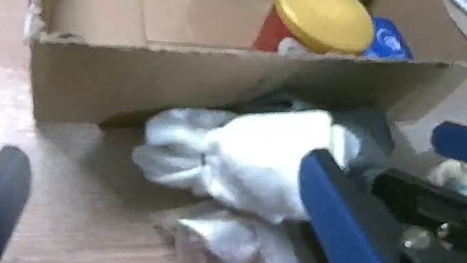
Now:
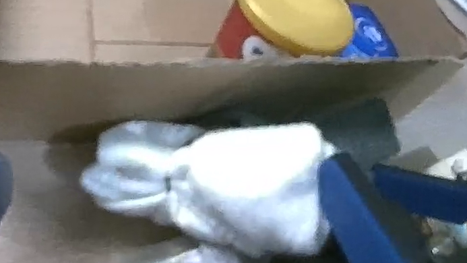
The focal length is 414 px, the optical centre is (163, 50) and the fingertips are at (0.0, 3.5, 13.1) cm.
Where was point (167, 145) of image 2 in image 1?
[203, 127]
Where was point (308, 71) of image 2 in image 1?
[332, 67]
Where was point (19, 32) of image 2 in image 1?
[81, 29]
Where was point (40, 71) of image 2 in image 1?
[111, 57]
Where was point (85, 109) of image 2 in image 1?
[141, 96]
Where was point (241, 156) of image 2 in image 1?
[263, 136]
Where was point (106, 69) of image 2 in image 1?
[164, 57]
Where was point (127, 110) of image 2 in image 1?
[175, 98]
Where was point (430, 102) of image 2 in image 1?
[444, 107]
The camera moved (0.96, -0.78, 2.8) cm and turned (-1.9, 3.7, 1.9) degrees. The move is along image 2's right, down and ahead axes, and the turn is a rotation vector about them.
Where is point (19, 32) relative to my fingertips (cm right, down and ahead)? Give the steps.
Same point in image 1: (81, 29)
Lens distortion: too large to triangulate
Depth by eye ≈ 20.0 cm
Right of the camera ≈ -7.2 cm
Down from the camera ≈ -0.9 cm
Offset = (right, down, depth) - fingertips = (-7.2, -0.9, 20.0) - (0.0, 3.5, 13.1) = (-7.2, -4.4, 6.9) cm
Would closing now pinch that exact spot? no
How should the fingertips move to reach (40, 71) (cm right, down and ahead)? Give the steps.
Same point in image 1: (111, 57)
Lens distortion: too large to triangulate
Depth by eye ≈ 12.2 cm
Right of the camera ≈ -3.8 cm
Down from the camera ≈ 0.7 cm
Offset = (right, down, depth) - fingertips = (-3.8, 0.7, 12.2) - (0.0, 3.5, 13.1) = (-3.8, -2.8, -0.9) cm
Would closing now pinch that exact spot? no
